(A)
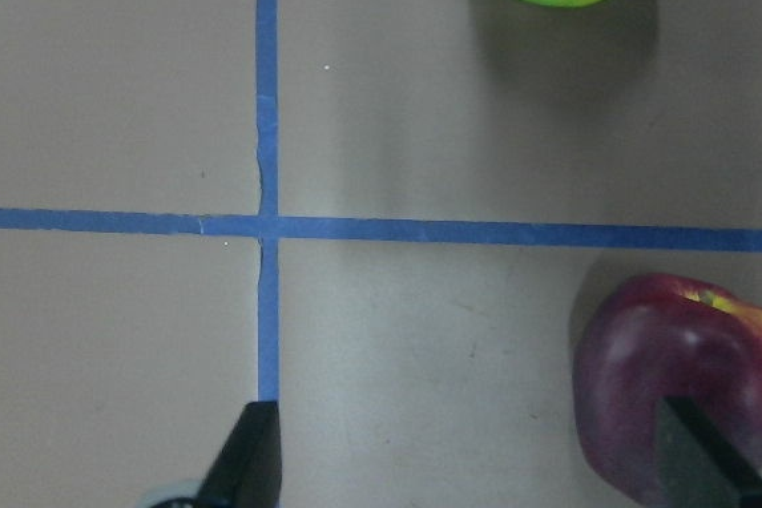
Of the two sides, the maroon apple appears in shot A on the right.
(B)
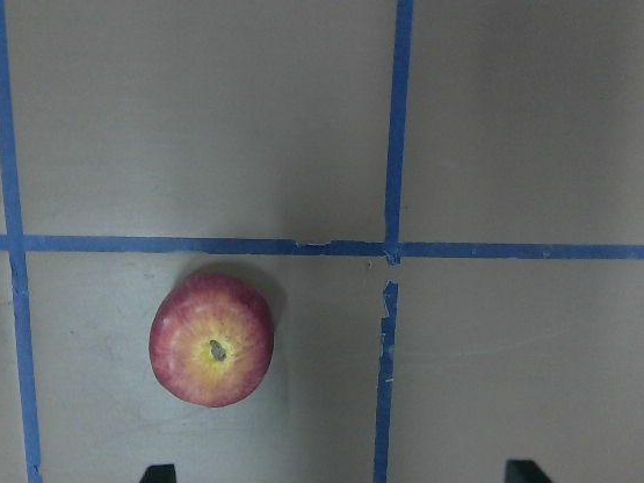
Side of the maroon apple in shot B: left.
